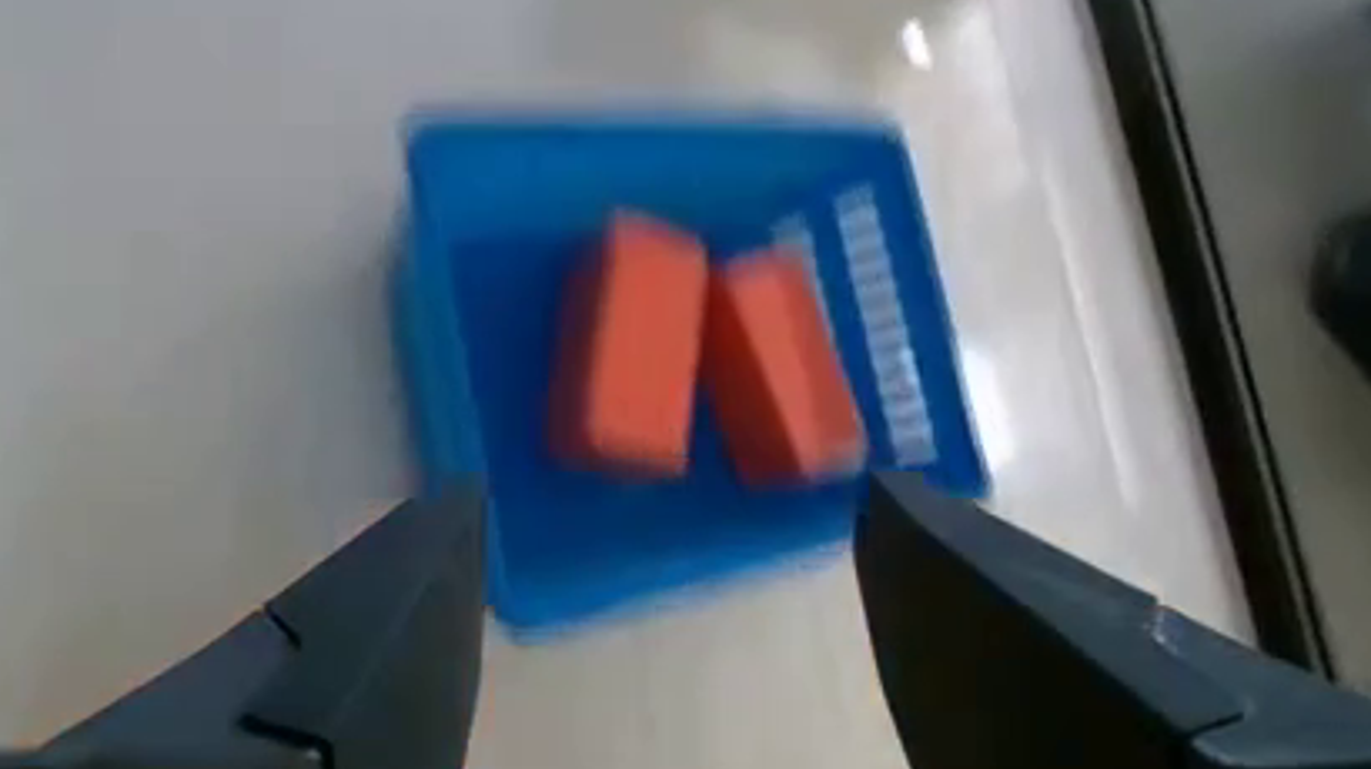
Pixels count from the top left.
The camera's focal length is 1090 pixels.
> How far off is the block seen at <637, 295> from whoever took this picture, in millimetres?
286 millimeters
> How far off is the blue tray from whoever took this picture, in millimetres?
316 millimeters
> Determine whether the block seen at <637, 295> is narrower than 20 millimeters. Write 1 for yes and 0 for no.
0
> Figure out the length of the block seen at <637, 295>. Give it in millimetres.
67 millimeters
